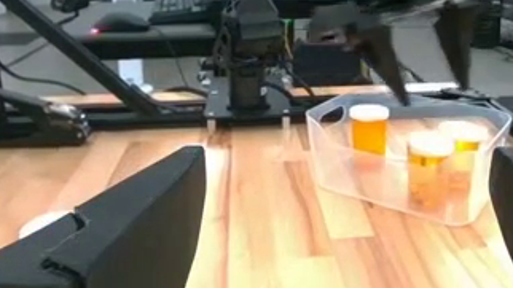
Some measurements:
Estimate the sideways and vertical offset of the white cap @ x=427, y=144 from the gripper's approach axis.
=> It's 10.8cm to the right and 18.6cm down in the gripper's frame.
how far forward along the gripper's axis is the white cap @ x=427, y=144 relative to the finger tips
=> It's 36.0cm.
